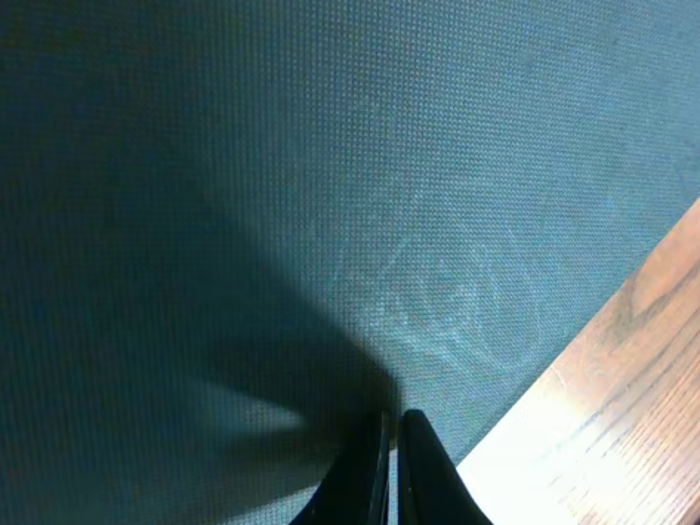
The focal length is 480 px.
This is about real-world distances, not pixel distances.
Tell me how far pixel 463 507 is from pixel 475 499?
177 millimetres

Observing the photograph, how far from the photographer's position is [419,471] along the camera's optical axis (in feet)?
0.221

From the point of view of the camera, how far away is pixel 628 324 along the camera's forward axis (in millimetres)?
217

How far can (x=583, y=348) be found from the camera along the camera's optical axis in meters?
0.212

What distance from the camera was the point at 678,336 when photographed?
0.752 feet

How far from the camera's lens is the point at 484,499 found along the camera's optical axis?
213mm

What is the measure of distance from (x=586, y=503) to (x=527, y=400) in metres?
0.079

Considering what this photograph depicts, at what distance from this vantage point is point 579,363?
0.213 metres

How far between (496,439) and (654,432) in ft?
0.333

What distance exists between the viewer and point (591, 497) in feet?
0.768

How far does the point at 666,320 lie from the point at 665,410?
0.170 ft

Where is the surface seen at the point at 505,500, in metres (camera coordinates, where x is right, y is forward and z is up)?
(0.072, 0.217, -0.111)

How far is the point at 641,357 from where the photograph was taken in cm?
22.4

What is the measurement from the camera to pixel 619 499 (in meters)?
0.241

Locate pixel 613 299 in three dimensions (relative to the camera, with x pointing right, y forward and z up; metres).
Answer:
(0.121, 0.211, -0.017)

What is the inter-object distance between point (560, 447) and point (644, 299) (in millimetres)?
81

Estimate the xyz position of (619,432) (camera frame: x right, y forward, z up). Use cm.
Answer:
(13.6, 23.0, -8.6)

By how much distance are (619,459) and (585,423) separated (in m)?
0.037
